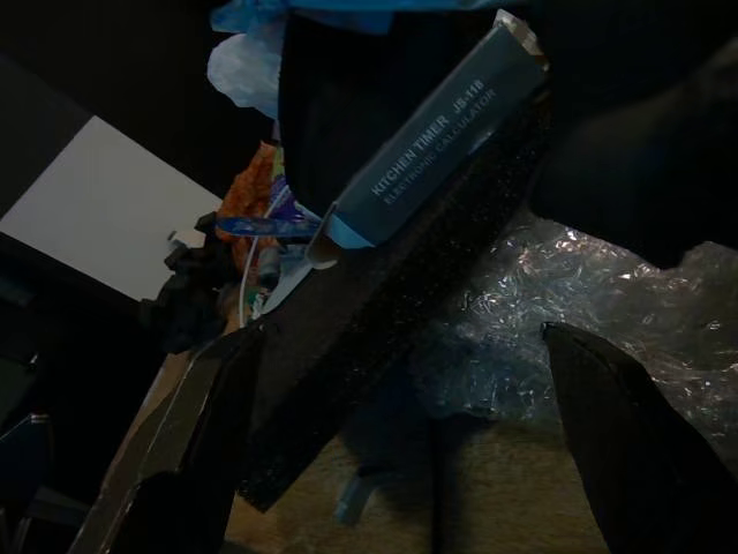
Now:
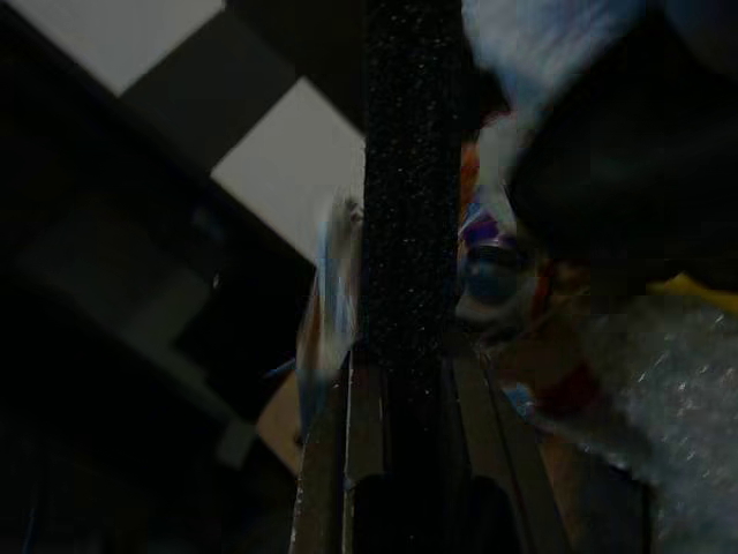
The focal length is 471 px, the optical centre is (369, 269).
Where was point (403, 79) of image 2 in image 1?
moved
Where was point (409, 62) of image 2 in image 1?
moved
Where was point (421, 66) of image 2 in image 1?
moved
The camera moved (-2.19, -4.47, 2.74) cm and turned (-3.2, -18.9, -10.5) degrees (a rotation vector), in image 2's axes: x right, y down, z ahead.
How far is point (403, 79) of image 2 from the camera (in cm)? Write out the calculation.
Match in image 1: it moved, so can't triangulate
Depth: about 9.4 cm
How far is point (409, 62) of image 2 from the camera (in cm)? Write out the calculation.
Match in image 1: it moved, so can't triangulate
Depth: about 9.3 cm
